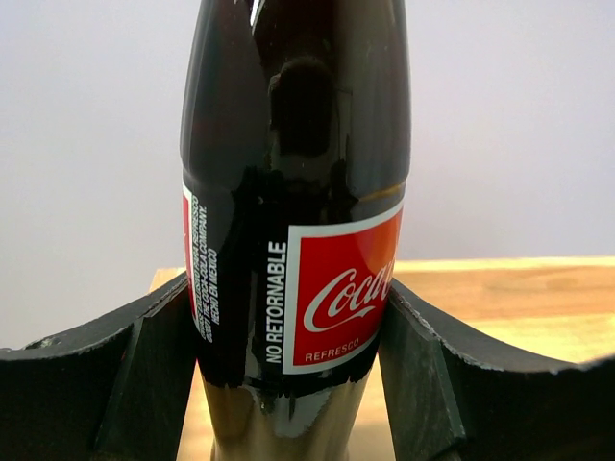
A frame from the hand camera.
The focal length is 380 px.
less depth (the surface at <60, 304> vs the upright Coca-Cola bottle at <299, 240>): upright Coca-Cola bottle at <299, 240>
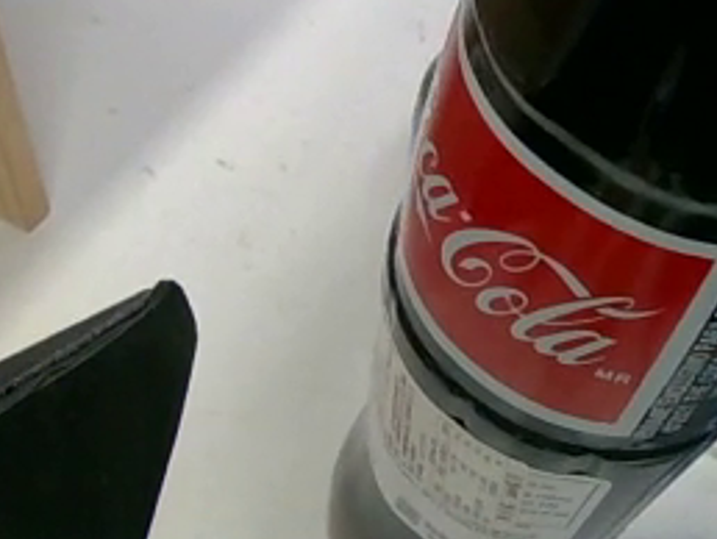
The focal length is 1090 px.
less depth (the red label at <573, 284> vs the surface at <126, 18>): red label at <573, 284>
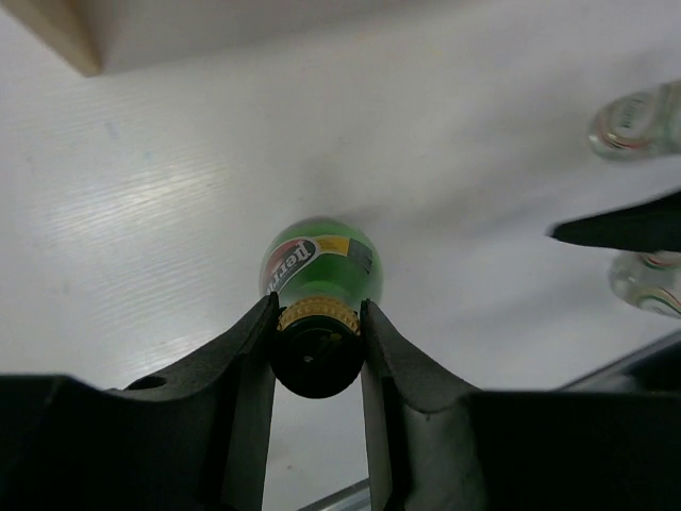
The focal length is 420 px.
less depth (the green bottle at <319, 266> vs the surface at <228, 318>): green bottle at <319, 266>
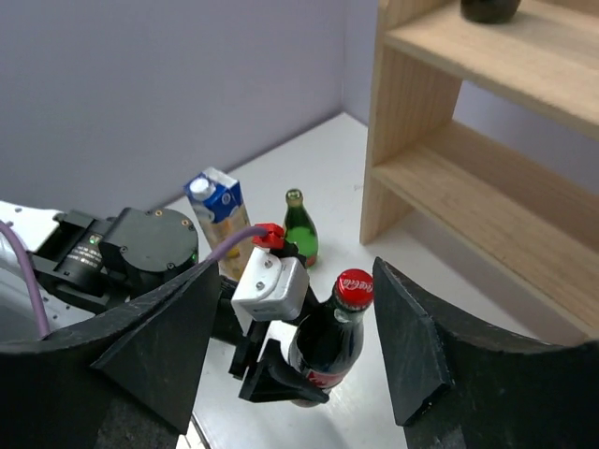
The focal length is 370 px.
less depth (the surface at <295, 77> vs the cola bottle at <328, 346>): cola bottle at <328, 346>
